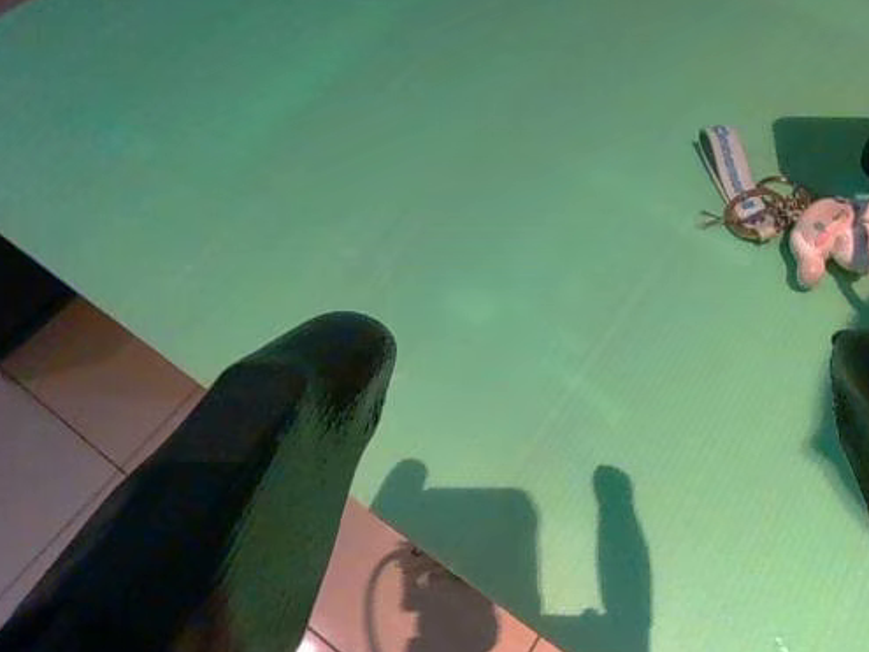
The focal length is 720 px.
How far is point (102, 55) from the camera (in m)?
0.407
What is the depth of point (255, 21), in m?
0.420
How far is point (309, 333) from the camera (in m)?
0.092
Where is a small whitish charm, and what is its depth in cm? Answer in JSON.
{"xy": [843, 231], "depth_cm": 30.5}
